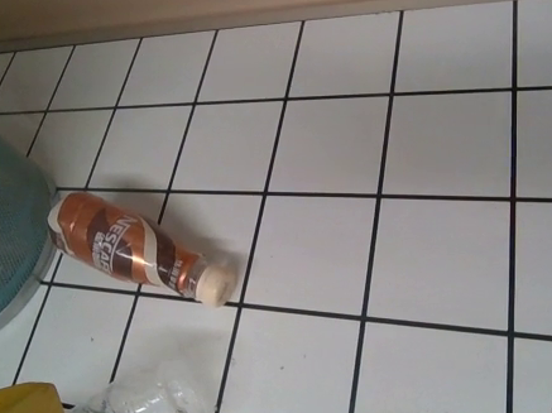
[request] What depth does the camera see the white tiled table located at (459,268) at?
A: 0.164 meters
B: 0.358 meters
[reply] B
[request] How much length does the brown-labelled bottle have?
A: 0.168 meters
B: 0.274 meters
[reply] A
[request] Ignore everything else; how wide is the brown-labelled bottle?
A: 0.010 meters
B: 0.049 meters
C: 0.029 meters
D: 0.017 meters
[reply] B
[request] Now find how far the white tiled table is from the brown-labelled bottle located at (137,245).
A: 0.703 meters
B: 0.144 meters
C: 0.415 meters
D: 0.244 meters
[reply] D
